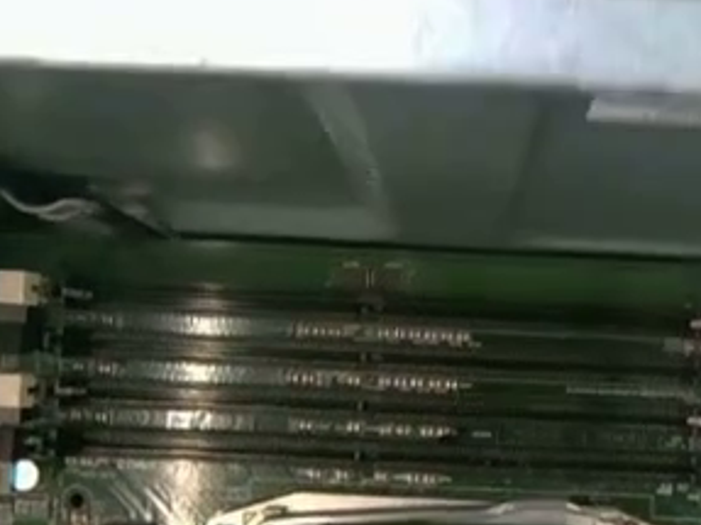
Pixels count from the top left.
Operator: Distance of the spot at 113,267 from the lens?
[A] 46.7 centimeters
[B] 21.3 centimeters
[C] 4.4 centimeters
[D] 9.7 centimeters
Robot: [B] 21.3 centimeters
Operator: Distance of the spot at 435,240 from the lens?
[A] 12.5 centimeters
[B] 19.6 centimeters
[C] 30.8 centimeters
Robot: [B] 19.6 centimeters
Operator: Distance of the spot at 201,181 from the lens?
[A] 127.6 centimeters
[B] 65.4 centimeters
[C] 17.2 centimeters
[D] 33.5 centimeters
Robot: [C] 17.2 centimeters
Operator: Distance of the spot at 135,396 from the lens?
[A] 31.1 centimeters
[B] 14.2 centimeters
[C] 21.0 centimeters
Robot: [C] 21.0 centimeters
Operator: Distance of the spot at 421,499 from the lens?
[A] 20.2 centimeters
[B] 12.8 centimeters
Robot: [A] 20.2 centimeters
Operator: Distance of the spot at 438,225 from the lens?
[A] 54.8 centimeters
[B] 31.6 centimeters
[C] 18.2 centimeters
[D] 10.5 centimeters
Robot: [C] 18.2 centimeters
